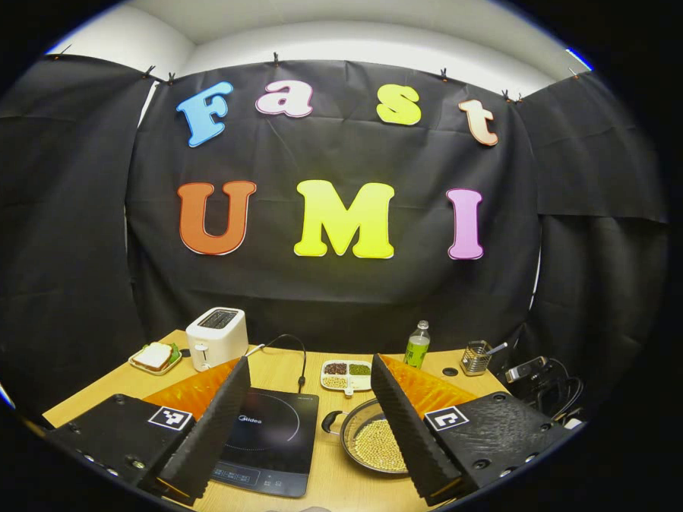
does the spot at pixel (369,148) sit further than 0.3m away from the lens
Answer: Yes.
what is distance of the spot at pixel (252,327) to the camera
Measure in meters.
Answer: Approximately 0.800m.
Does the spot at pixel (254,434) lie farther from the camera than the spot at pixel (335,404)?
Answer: No.
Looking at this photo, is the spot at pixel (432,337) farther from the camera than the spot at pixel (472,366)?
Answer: Yes.
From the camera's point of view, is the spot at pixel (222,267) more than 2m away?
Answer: No.
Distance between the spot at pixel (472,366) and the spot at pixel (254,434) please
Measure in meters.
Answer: Approximately 0.610m.
